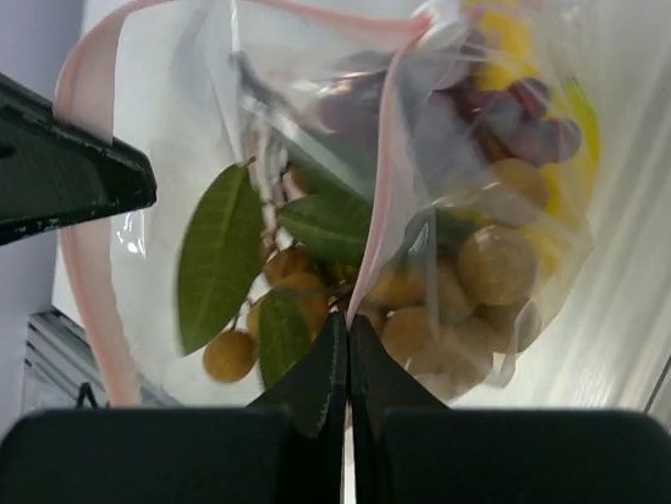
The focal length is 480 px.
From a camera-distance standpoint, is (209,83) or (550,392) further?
(209,83)

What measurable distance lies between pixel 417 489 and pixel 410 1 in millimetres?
372

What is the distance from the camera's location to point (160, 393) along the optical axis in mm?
540

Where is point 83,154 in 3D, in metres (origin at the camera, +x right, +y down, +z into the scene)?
(-0.067, -0.026, 0.129)

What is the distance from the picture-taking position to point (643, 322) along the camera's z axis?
276 millimetres

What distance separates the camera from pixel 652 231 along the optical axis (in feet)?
0.888

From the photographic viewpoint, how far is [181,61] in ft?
1.586

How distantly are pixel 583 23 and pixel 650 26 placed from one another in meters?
0.036

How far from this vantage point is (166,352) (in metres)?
0.527

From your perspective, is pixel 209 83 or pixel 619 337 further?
pixel 209 83

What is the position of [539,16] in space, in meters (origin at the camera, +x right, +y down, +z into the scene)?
(0.128, -0.148, 0.295)

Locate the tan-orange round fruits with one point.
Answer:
(447, 311)

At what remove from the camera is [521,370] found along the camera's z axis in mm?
317

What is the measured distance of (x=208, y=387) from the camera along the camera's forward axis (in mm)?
493

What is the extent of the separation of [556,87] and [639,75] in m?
0.045

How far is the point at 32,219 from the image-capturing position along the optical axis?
13.1 cm

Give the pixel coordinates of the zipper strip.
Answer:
(386, 196)

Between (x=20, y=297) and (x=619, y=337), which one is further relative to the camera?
(x=20, y=297)

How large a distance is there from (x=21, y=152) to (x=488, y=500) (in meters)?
0.135
